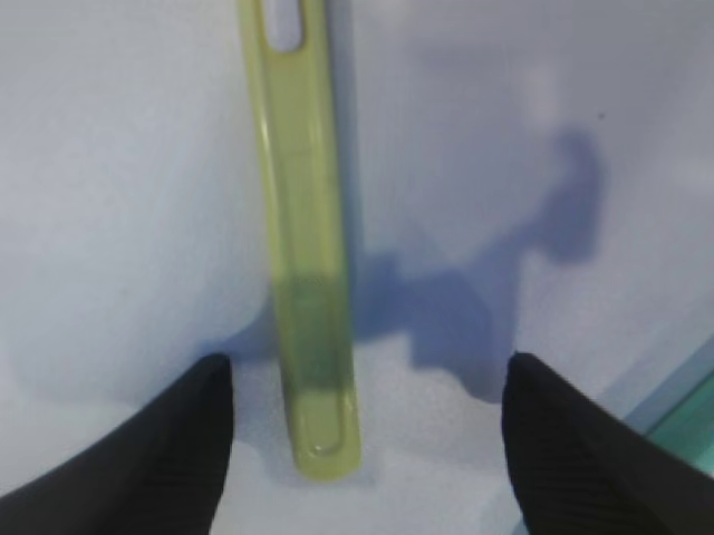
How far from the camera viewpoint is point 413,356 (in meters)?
0.118

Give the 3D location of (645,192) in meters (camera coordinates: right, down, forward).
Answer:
(0.059, -0.012, 0.113)

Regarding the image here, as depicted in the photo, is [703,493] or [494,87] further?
[494,87]

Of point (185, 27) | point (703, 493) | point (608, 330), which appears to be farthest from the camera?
point (608, 330)

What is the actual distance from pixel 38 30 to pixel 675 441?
15.5 cm

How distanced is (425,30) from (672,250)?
0.069 meters

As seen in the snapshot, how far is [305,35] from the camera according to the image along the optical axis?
0.096 meters

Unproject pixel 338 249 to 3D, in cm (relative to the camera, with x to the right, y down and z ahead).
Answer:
(-0.4, 0.0, 10.7)

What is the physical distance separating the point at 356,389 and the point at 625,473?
5.7cm

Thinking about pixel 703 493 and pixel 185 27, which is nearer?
pixel 703 493

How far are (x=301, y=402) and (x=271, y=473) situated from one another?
0.069ft

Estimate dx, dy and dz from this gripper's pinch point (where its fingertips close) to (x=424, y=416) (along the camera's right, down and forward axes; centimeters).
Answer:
(1.3, 0.5, 0.2)

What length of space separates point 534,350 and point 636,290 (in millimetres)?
25

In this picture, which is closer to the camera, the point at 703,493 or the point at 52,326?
the point at 703,493

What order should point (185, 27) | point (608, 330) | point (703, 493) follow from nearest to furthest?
1. point (703, 493)
2. point (185, 27)
3. point (608, 330)

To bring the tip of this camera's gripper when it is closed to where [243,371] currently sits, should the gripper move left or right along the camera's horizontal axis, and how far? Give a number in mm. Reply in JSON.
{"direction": "left", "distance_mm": 26}

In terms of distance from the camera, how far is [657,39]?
0.105 m

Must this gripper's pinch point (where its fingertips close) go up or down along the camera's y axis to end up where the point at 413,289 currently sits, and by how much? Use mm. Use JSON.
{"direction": "up", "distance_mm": 23}

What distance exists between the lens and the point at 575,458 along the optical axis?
0.085 m

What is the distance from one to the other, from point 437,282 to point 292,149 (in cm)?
4.1

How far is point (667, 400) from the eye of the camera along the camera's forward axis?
0.127 m

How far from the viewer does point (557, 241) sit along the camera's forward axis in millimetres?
114

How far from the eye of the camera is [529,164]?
109 millimetres

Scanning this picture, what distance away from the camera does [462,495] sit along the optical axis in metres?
0.129

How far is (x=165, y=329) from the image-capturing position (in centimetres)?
11.2

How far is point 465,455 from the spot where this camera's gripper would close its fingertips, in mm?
28

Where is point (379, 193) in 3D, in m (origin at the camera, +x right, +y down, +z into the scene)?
(0.004, -0.011, 0.108)
